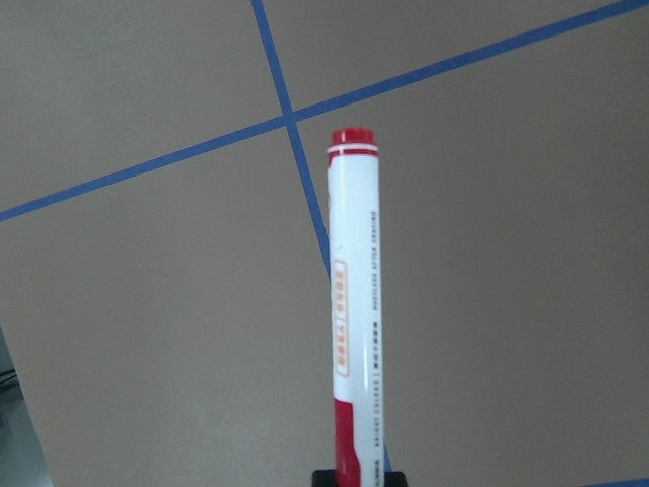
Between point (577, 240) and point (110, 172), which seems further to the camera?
point (110, 172)

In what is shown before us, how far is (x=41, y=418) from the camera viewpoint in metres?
0.55

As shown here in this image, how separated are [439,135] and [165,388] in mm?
385

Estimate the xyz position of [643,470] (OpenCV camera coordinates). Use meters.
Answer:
(0.286, 0.202, 0.419)

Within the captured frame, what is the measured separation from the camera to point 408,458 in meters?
0.46

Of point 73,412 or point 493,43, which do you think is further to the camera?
point 73,412

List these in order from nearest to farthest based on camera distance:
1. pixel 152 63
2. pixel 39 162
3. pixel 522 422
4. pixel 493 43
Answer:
pixel 493 43 → pixel 522 422 → pixel 152 63 → pixel 39 162

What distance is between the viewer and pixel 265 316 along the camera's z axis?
476 mm

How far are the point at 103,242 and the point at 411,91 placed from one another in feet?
1.15

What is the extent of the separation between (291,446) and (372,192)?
42.7 cm

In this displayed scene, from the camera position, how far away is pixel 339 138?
0.13m

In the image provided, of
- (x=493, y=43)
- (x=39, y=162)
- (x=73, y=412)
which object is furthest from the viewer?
(x=73, y=412)

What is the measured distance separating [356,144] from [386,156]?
312 millimetres

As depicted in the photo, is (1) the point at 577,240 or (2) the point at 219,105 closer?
(1) the point at 577,240

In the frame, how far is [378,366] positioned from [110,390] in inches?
19.22

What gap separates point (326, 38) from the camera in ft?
1.40

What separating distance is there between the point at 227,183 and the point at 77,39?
217 millimetres

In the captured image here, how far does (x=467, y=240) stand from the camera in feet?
1.40

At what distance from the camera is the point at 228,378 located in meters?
0.49

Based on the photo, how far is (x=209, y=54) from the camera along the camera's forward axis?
45.3 centimetres

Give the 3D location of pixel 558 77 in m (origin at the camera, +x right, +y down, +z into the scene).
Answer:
(0.196, -0.140, 0.393)

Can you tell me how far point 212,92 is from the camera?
0.46 m

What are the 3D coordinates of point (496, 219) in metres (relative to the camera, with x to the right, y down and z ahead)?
(0.152, -0.023, 0.418)
